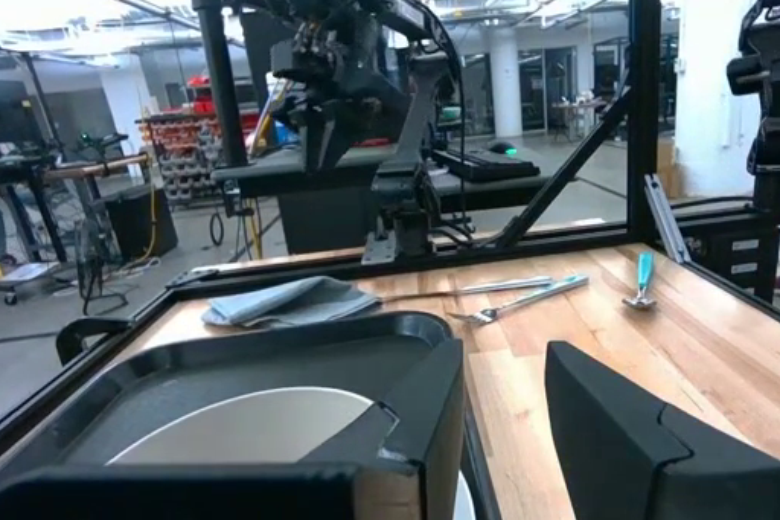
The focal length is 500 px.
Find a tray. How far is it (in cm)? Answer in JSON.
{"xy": [352, 354], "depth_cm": 51.4}
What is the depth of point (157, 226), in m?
3.428
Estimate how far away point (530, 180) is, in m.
1.058
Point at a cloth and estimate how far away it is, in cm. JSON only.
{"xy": [319, 299], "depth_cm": 65.5}
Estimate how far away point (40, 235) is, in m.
3.395
